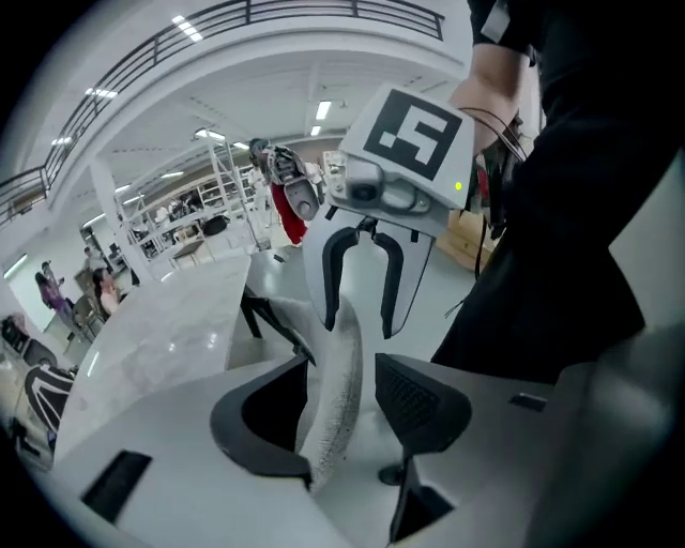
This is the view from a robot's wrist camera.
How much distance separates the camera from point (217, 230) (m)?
around 2.03 metres
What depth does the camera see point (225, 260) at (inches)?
around 17 inches
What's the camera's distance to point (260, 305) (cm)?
around 48 centimetres
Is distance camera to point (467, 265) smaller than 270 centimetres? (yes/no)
yes
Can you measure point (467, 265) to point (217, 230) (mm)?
around 3294 millimetres
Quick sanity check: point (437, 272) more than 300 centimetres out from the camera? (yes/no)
no
